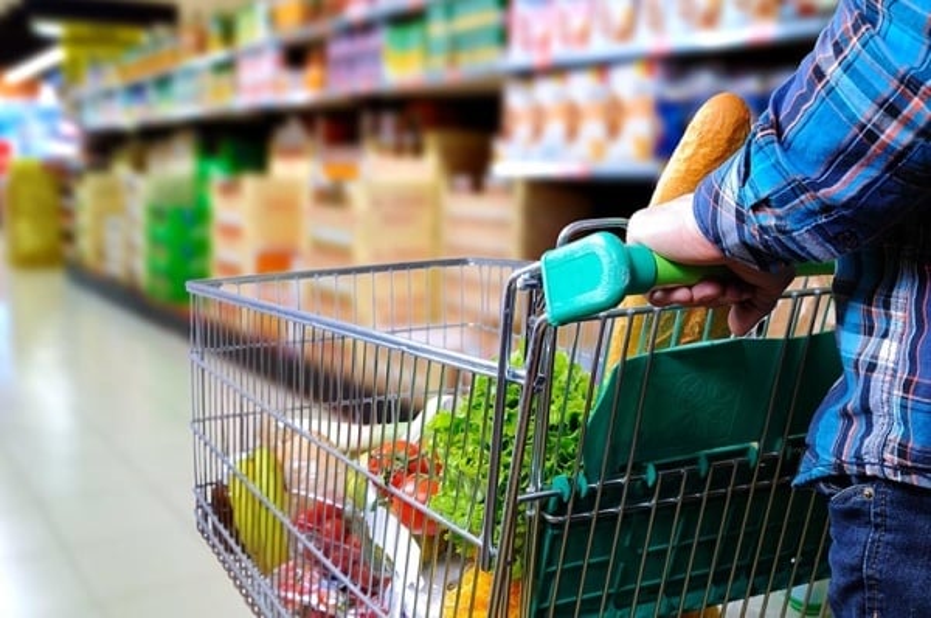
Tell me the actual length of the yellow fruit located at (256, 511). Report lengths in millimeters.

Probably 189 millimeters.

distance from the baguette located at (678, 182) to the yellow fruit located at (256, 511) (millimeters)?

roughly 829 millimeters

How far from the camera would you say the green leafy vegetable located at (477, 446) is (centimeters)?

I'd estimate 191.0 centimeters.

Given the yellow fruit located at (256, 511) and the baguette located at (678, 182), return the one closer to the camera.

The baguette, it seems.

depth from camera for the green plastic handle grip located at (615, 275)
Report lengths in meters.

Close to 1.571 meters.

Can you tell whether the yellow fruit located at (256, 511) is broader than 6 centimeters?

Yes.

